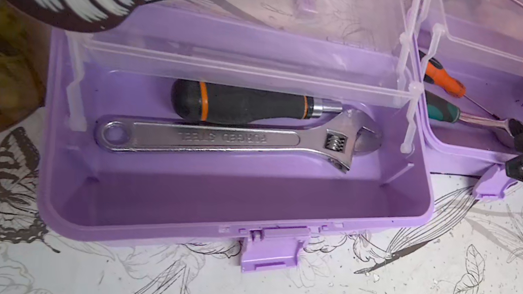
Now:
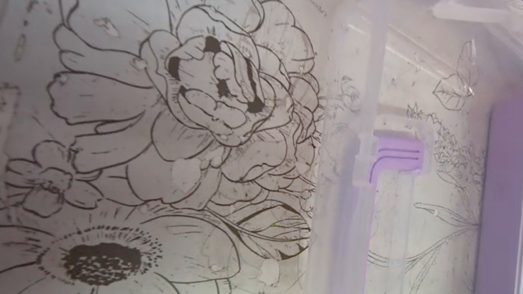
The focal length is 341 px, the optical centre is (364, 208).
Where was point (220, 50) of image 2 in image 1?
out of view
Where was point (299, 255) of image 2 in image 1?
out of view
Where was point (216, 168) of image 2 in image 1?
out of view
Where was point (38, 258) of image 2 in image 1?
out of view
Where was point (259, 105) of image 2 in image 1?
out of view
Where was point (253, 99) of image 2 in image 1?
out of view
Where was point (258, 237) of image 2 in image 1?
out of view
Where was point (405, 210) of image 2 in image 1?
out of view
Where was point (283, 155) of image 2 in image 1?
out of view
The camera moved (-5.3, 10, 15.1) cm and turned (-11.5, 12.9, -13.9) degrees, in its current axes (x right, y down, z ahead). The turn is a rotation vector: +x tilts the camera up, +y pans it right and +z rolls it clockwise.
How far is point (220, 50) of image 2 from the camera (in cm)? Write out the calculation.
In image 1: out of view, so can't triangulate
Depth by eye: about 15.1 cm
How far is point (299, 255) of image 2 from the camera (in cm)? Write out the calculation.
In image 1: out of view, so can't triangulate
Depth by eye: about 17.9 cm
